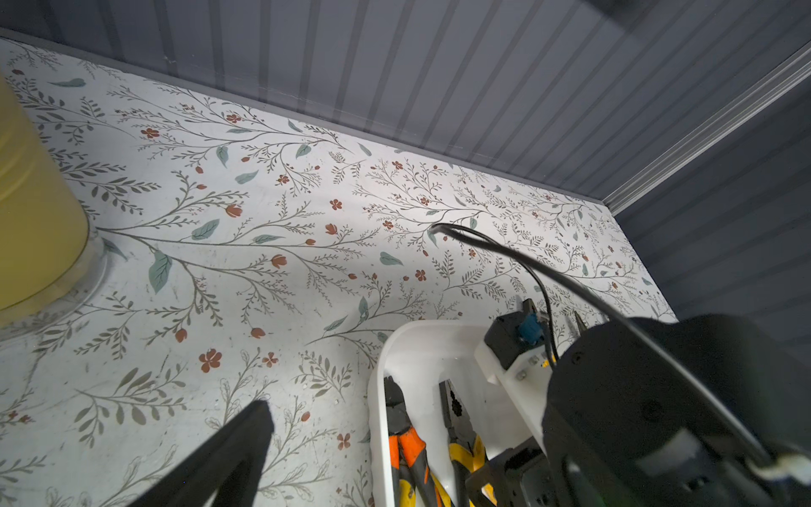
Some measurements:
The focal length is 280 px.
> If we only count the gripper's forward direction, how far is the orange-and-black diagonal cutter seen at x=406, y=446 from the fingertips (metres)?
0.077 m
